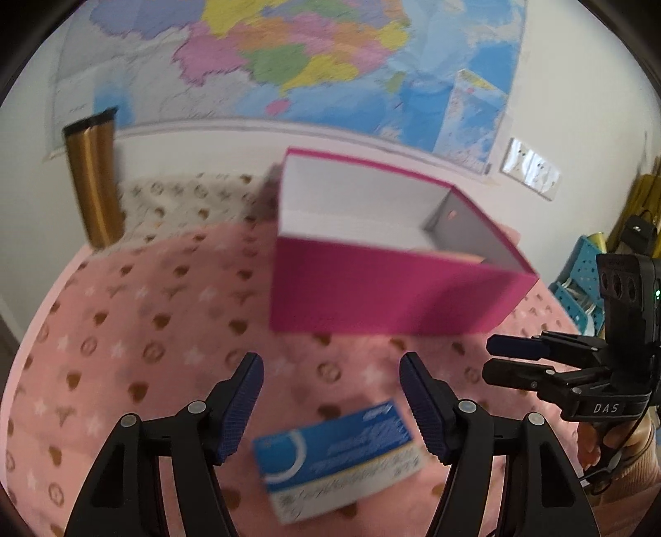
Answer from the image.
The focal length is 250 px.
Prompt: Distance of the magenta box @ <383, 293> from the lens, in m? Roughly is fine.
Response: 0.21 metres

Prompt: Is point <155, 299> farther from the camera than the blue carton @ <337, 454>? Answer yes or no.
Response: yes

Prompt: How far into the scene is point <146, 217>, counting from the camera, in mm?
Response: 326 millimetres

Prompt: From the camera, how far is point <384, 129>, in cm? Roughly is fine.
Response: 35 centimetres

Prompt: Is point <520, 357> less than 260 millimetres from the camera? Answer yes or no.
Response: yes

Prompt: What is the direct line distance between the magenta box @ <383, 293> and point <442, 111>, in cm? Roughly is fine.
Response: 36 centimetres

